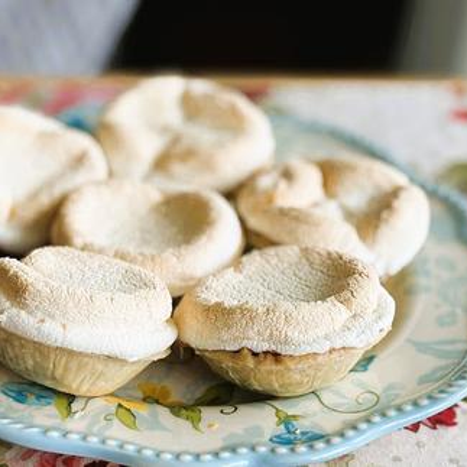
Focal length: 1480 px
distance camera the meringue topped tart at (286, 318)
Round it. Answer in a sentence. The meringue topped tart at (286, 318) has a depth from the camera of 50 centimetres.
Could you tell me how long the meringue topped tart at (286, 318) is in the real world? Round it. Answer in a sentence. At its longest, the meringue topped tart at (286, 318) measures roughly 7 centimetres.
